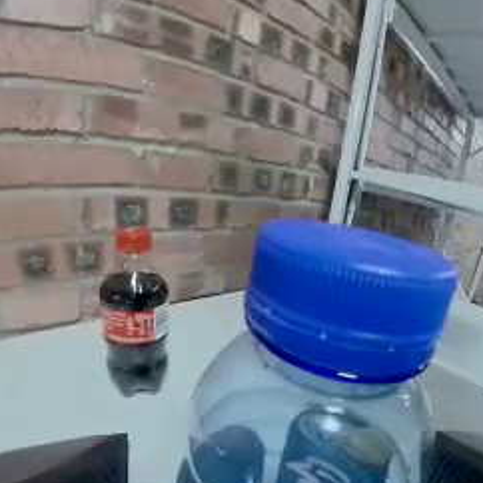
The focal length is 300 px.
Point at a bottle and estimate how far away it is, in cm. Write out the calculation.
Pixel: (134, 292)
Endpoints: (102, 311), (166, 311)
Size in the image = 166 − 102 = 64 px
True size ≈ 5.4 cm
Depth = focal length × true size / size in the image = 300 × 5.4 / 64 = 25.3 cm
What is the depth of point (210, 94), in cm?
39.5
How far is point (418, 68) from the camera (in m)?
0.774
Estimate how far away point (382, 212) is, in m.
0.884
